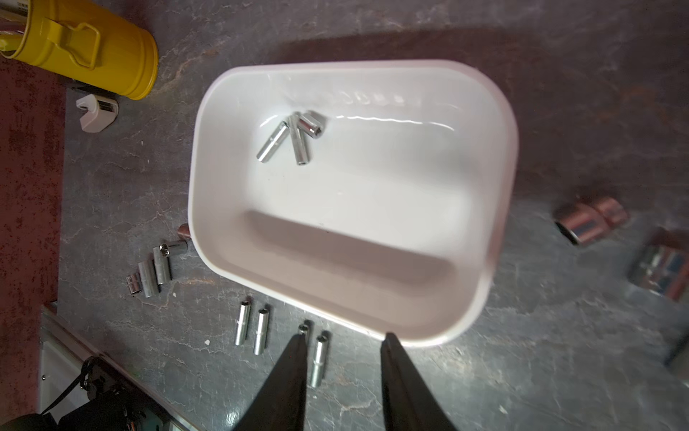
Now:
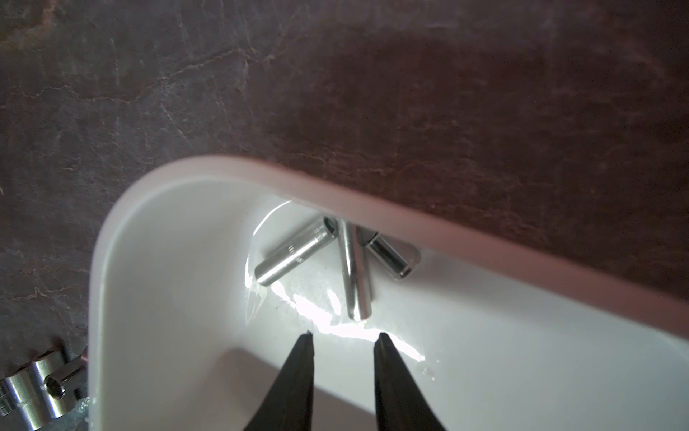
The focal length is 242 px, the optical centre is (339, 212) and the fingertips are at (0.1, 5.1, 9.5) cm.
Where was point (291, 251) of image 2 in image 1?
[272, 140]
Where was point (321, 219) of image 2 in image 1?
[282, 122]
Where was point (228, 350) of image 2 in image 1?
[247, 210]
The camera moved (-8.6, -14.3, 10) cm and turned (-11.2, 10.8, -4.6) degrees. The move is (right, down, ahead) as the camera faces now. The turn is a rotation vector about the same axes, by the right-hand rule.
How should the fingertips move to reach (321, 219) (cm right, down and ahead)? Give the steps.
In image 1: (282, 122)
Lens distortion: small, but non-square pixels can throw off triangulation
Estimated depth ≈ 11.7 cm
Right of the camera = (x - centre x) * depth / focal length = (321 - 339) * 11.7 / 242 = -0.9 cm
Down from the camera = (y - centre y) * depth / focal length = (219 - 212) * 11.7 / 242 = 0.3 cm
From the fingertips = (right, down, depth) - fingertips = (-0.9, 0.3, 11.7) - (0.1, 5.1, 9.5) = (-1.0, -4.8, 2.2) cm
Would the fingertips close on that exact spot? no
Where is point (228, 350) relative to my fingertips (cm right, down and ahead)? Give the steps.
In image 1: (247, 210)
Lens distortion: small
Corrected for the turn = (247, 210) rotated by (11.2, -10.8, 4.6) degrees = (189, 149)
Parallax in y = 149 - 350 = -201 px
Pixels from centre = 149 - 212 = -63 px
Depth = (focal length * move down - pixels from centre * move ahead) / parallax = (242 * (-14.3) - (-63) * 10) / (-201) = (-3460.6 - (-630)) / (-201) = -2830.6 / (-201) = 14.1 cm
Right of the camera ≈ -6.5 cm
Down from the camera ≈ 7.5 cm
From the fingertips = (right, down, depth) - fingertips = (-6.5, 7.5, 14.1) - (0.1, 5.1, 9.5) = (-6.6, 2.4, 4.6) cm
Would the fingertips close on that exact spot? no
